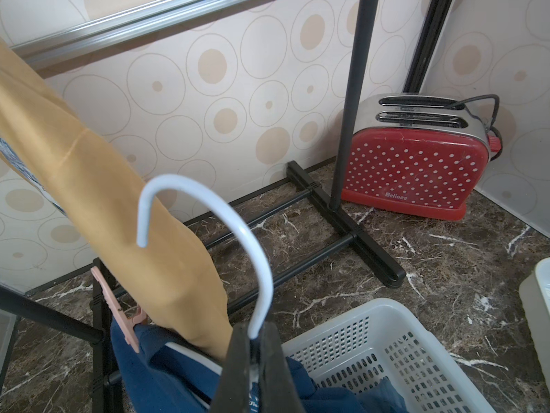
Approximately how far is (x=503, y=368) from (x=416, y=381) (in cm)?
15.6

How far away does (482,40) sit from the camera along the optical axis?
553 millimetres

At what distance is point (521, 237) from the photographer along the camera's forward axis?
1.723 ft

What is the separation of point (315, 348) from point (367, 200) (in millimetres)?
355

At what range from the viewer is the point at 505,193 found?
62.3cm

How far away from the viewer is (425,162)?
0.475 metres

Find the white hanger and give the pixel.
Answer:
(241, 226)

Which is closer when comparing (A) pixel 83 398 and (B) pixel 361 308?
(B) pixel 361 308

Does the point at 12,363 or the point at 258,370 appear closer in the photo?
the point at 258,370

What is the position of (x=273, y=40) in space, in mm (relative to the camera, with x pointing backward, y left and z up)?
(-468, 6, 315)

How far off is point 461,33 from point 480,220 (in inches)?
15.95

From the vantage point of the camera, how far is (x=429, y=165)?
18.78 inches

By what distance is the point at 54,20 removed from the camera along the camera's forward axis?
0.300 meters

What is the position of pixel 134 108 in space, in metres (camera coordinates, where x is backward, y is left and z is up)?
(-0.423, 0.274, 0.178)

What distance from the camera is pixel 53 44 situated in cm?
30.1

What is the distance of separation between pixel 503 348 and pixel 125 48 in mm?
771

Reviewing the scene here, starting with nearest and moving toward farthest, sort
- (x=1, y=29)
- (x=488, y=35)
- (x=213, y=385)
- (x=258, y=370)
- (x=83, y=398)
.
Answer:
1. (x=258, y=370)
2. (x=213, y=385)
3. (x=1, y=29)
4. (x=83, y=398)
5. (x=488, y=35)

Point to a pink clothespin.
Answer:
(123,318)

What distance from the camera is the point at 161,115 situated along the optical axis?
0.454 m
